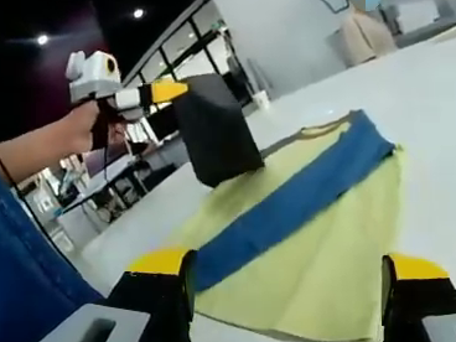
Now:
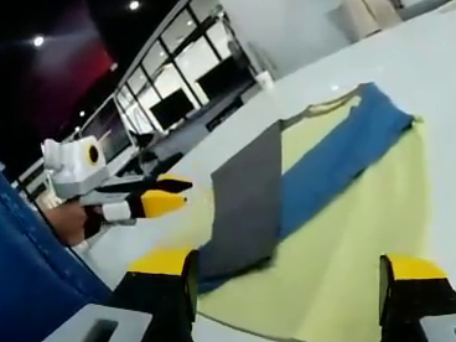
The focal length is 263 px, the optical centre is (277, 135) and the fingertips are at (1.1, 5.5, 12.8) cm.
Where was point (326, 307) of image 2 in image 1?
[305, 305]
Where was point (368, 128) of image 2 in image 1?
[354, 153]
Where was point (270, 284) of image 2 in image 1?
[255, 285]
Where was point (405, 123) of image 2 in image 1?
[387, 151]
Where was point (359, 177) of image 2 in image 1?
[342, 197]
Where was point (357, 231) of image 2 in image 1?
[337, 244]
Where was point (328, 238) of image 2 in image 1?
[311, 248]
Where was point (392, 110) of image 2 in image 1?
[376, 138]
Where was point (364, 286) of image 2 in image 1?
[341, 290]
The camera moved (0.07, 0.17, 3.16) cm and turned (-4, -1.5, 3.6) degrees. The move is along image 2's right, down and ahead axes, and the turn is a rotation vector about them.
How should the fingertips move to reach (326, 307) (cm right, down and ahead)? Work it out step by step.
In image 1: (305, 305)
Lens distortion: large, but it has little effect on this depth
Corrected for the turn = (305, 305) rotated by (4, 1.5, -3.6) degrees = (320, 278)
Shift in y = 278 − 307 = -29 px
Pixels from centre = 278 − 135 = 143 px
Depth = (focal length × move down − pixels from centre × move ahead) ÷ shift = (263 × 0.17 − 143 × 3.16) ÷ (-29) = (44.71 − 451.88) ÷ (-29) = -407.17 ÷ (-29) = 14.0 cm
Right of the camera ≈ 3.1 cm
Down from the camera ≈ 11.0 cm
From the fingertips = (right, down, depth) − fingertips = (3.1, 11.0, 14.0) − (1.1, 5.5, 12.8) = (2.0, 5.5, 1.2) cm
Is that point where the fingertips would close? no
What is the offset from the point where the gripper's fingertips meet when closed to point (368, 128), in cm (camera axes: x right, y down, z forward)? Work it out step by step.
In image 1: (354, 153)
Lens distortion: small
Corrected for the turn = (354, 153) rotated by (4, 1.5, -3.6) degrees = (362, 130)
Shift in x = 362 − 368 = -6 px, too small to triangulate
Estimated depth ≈ 31.3 cm
Right of the camera ≈ 11.3 cm
Down from the camera ≈ -0.9 cm
From the fingertips = (right, down, depth) − fingertips = (11.3, -0.9, 31.3) − (1.1, 5.5, 12.8) = (10.2, -6.4, 18.5) cm
Is that point where the fingertips would close? no
